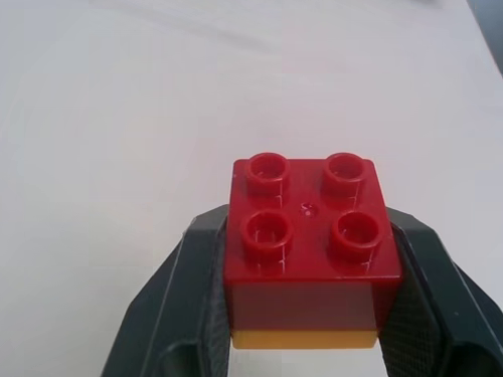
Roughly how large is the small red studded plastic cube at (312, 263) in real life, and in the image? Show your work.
True size: about 3.7 cm
Opposite edges: (312, 159), (313, 329)
Apparent size = sqrt((313 - 312)^2 + (329 - 159)^2) = 170 px
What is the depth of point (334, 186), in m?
0.08
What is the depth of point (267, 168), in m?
0.09
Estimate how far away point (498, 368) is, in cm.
5.6
